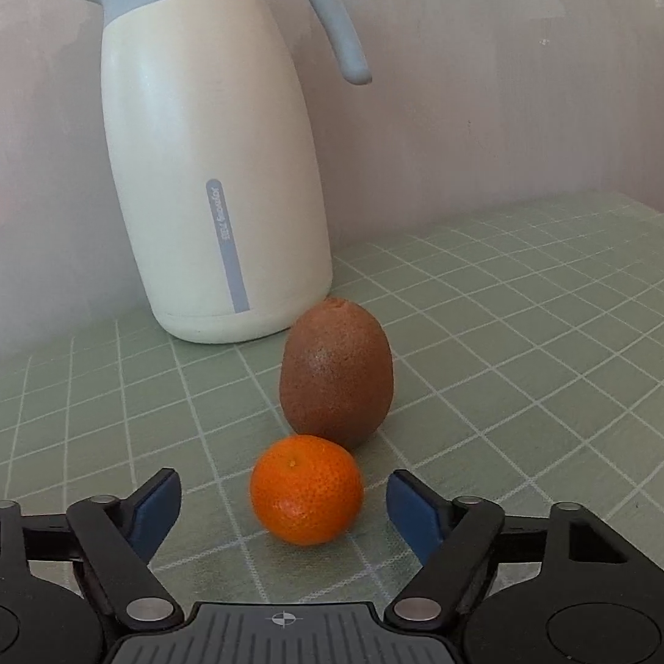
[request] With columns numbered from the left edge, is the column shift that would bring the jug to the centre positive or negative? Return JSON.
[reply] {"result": "positive"}
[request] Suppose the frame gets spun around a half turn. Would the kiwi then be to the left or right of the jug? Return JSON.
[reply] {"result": "left"}
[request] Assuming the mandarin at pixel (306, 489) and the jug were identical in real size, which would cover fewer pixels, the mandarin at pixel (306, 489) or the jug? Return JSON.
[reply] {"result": "the jug"}
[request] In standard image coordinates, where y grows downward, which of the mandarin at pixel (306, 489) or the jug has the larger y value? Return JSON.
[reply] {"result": "the mandarin"}
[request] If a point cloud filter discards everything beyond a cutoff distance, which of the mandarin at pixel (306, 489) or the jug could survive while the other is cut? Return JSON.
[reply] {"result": "the mandarin"}
